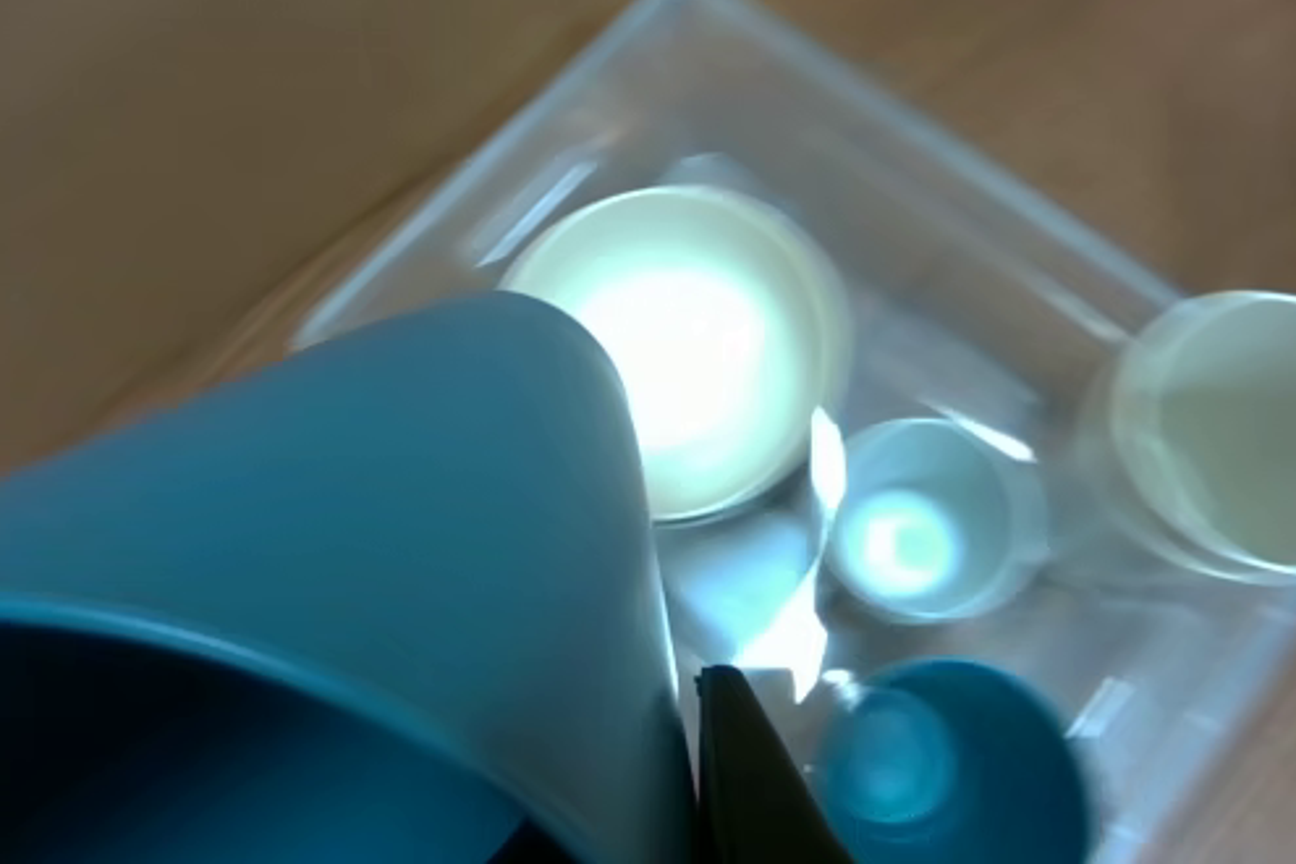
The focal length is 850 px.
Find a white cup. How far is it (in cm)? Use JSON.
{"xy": [1265, 462], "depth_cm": 30.8}
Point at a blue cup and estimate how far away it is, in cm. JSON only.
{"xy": [951, 773], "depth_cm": 35.1}
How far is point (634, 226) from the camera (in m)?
0.44
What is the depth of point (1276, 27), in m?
0.54
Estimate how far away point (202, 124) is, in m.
0.42
